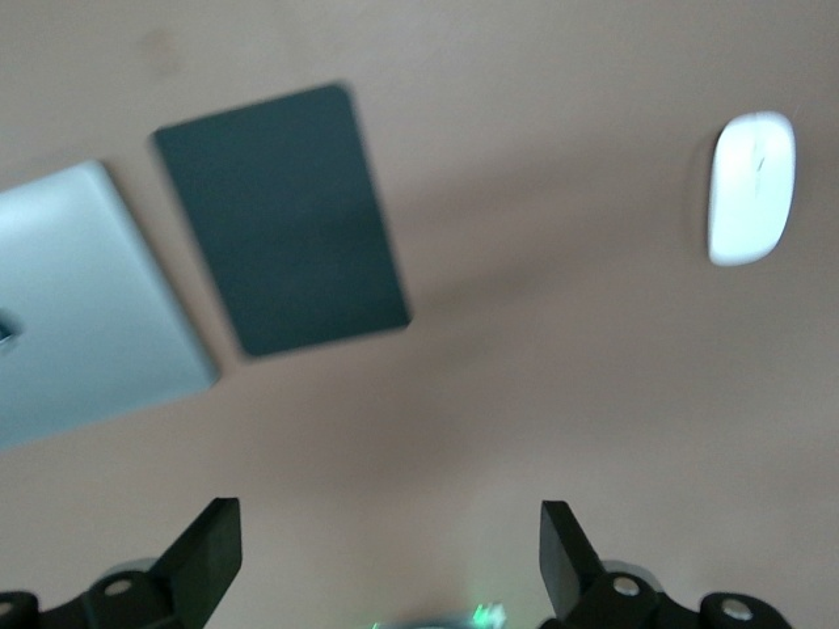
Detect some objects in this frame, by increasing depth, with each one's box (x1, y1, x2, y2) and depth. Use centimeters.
- white computer mouse: [708, 111, 796, 266], 38.7 cm
- black mouse pad: [153, 85, 409, 355], 41.5 cm
- silver laptop: [0, 161, 218, 449], 45.0 cm

